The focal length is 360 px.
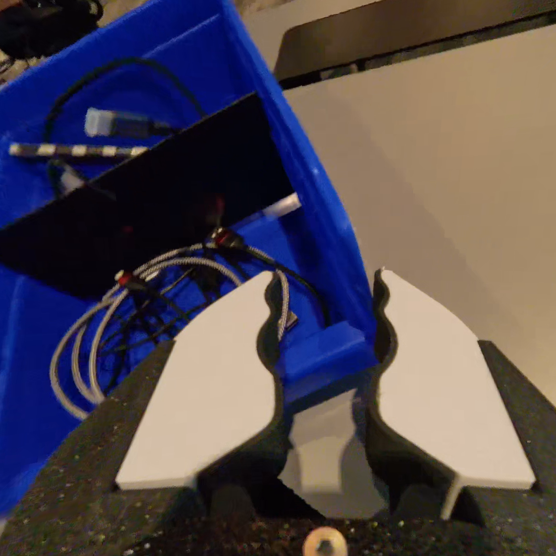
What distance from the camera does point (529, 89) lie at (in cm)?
24.2

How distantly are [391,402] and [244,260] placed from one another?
0.631 ft

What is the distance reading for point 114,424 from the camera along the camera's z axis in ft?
0.246

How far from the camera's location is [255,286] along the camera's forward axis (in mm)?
118

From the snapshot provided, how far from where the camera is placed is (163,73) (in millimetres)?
314

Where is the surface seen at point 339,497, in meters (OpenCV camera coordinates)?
(0.030, 0.105, 0.160)

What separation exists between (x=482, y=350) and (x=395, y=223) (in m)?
0.157

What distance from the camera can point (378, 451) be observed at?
0.068 metres

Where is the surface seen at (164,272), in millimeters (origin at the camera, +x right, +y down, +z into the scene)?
(-79, -1, 277)

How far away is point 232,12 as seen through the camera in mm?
236

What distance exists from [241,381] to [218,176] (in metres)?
0.184

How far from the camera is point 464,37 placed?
0.307 metres

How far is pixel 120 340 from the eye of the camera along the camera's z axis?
25.4 centimetres

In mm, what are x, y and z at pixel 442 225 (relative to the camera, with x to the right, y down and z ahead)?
(103, -32, 215)

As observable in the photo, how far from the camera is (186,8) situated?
0.966 feet
